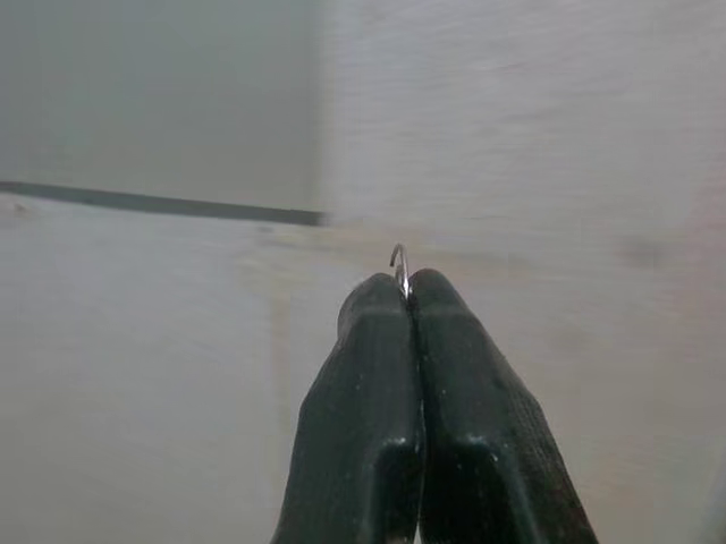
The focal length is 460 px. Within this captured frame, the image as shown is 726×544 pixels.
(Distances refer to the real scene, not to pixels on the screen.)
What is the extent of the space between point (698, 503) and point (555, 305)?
0.563ft

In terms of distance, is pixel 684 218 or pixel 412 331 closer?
pixel 412 331

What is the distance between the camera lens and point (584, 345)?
0.272 metres

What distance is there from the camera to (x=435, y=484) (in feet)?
0.198

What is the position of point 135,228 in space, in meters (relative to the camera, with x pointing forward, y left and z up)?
(0.296, 0.145, 0.024)

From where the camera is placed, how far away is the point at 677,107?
0.217 metres

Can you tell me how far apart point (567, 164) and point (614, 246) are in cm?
5.3

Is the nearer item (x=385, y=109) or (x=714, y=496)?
(x=385, y=109)

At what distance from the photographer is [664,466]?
0.292 metres

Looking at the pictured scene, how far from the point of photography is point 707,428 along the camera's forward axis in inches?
10.92

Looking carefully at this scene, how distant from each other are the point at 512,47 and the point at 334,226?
5.15 inches

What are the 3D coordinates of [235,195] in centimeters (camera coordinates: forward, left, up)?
(27.3, 7.5, 4.2)

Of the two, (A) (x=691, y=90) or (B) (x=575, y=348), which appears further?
(B) (x=575, y=348)

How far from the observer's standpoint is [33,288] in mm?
333

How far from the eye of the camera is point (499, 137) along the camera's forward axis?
23.7 centimetres

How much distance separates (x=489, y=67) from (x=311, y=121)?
95 mm

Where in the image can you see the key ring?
(401, 268)

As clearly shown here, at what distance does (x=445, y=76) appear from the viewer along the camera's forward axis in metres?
0.230
